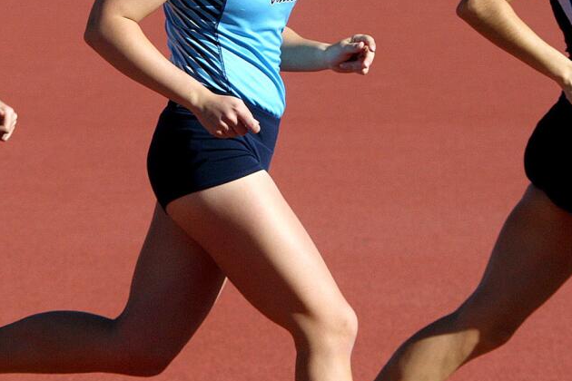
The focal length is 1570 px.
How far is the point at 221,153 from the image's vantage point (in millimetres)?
3485

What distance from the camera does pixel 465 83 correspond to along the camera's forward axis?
29.0ft

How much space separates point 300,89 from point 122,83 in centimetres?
101

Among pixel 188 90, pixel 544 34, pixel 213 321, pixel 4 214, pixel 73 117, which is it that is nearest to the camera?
pixel 188 90

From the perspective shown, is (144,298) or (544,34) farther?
(544,34)

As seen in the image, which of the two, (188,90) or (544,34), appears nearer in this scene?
(188,90)

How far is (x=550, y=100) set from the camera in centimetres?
835

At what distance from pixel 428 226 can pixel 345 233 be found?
1.14 ft

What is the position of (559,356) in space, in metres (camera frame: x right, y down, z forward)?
(0.87, 0.53, 5.09)

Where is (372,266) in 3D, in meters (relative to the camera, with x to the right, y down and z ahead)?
(0.32, 0.28, 5.93)

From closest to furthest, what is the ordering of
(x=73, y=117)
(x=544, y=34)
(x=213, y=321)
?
(x=213, y=321), (x=73, y=117), (x=544, y=34)

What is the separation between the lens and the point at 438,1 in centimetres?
1112

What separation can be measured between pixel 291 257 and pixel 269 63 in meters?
0.48

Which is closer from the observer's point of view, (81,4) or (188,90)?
(188,90)

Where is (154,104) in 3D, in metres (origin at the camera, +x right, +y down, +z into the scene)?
(-0.70, -0.46, 8.34)

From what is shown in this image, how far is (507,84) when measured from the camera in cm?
876

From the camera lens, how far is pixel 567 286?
5.77 meters

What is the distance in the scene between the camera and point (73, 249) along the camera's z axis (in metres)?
6.11

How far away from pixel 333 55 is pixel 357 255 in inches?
90.6

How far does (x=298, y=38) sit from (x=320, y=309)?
852mm

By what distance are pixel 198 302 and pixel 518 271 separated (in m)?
0.79

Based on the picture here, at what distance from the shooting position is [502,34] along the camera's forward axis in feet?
12.2

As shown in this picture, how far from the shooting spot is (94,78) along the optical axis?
890 cm
